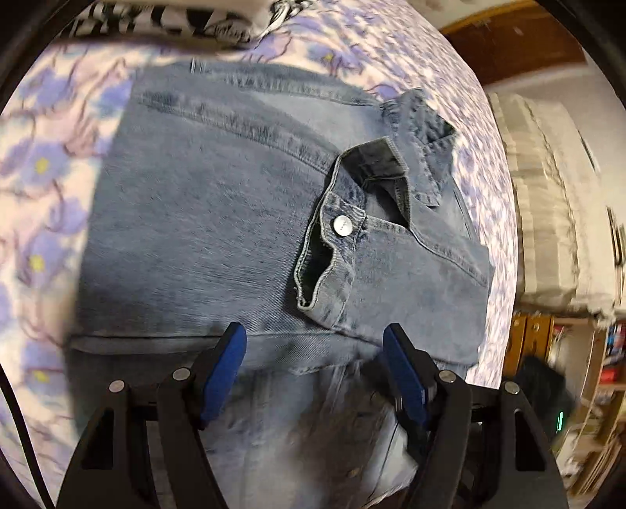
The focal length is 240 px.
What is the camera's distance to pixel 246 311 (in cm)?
13.7

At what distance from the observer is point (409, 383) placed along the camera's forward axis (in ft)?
0.25

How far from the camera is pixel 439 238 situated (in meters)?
0.25

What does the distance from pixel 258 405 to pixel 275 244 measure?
107 mm

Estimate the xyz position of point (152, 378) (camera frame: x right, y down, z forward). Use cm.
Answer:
(-9.3, 6.7, 10.7)

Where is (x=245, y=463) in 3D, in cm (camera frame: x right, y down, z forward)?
(-4.8, 14.3, 12.4)

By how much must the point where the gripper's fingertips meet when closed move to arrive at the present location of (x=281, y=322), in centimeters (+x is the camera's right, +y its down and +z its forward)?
(-1.9, 0.2, 1.7)

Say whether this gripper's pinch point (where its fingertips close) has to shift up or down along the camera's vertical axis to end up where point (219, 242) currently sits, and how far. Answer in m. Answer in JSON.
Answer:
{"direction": "up", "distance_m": 0.047}

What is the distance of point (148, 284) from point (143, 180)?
0.199ft

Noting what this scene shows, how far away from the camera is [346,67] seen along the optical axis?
0.21 metres

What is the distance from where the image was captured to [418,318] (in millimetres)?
225

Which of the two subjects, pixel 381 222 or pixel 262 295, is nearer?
pixel 262 295

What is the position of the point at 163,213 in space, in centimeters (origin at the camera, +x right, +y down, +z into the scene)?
(-8.4, -2.9, 11.6)

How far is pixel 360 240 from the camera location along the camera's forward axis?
0.19 m

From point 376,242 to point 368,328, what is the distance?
71 millimetres

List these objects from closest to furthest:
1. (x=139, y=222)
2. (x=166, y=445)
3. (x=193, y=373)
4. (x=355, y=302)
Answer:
(x=166, y=445) < (x=193, y=373) < (x=139, y=222) < (x=355, y=302)

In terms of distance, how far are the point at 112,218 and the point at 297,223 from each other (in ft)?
0.39

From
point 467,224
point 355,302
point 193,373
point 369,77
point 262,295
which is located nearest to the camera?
point 193,373

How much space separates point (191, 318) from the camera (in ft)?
0.39

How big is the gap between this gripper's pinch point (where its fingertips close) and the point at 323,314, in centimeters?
3.1

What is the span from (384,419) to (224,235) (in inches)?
8.63

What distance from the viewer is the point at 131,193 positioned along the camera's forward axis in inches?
4.16

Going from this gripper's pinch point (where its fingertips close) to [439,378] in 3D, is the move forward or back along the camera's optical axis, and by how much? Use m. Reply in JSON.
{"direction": "back", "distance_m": 0.061}

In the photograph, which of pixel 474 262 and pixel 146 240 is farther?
pixel 474 262

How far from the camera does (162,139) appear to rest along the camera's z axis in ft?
0.38

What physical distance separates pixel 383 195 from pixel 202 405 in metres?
0.21

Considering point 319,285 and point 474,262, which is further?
point 474,262
